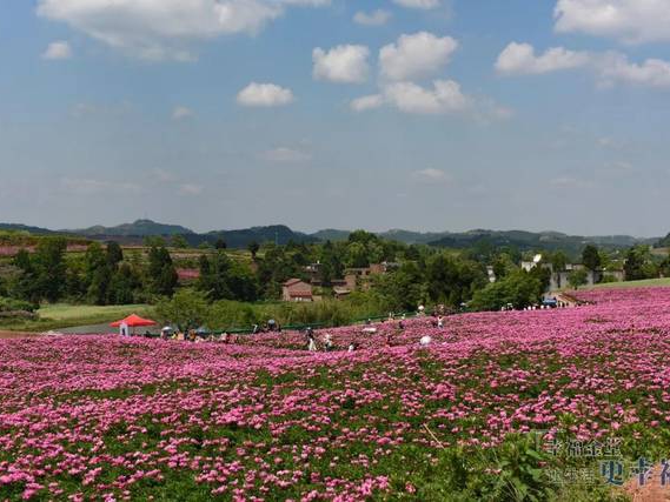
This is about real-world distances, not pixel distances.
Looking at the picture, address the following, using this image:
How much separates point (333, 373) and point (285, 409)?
4228mm

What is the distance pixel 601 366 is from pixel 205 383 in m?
12.6

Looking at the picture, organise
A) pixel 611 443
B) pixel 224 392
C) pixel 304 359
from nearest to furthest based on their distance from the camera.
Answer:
pixel 611 443, pixel 224 392, pixel 304 359

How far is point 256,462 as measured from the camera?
1354cm

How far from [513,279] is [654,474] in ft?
202

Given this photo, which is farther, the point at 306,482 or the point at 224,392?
the point at 224,392

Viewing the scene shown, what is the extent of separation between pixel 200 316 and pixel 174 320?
227cm

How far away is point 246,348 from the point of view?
3319cm

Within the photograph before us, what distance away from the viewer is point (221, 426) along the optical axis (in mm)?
15708

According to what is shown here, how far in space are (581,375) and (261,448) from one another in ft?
34.7

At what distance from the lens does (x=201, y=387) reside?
1983 cm

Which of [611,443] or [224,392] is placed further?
[224,392]

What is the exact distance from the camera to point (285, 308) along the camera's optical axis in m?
61.1

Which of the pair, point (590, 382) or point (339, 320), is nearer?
point (590, 382)

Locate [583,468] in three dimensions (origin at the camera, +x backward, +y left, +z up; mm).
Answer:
(-9703, -3697, -3245)

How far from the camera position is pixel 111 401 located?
18303 mm

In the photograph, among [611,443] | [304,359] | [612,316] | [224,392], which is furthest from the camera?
[612,316]

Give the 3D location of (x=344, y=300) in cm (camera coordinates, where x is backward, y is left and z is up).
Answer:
(-7407, -107, -565)

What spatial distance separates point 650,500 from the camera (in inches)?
373

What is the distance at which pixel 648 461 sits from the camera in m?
10.1

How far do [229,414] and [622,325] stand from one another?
2264 centimetres

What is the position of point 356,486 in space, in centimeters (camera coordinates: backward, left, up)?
(-1216, -40, -441)

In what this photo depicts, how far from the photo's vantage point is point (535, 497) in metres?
8.92
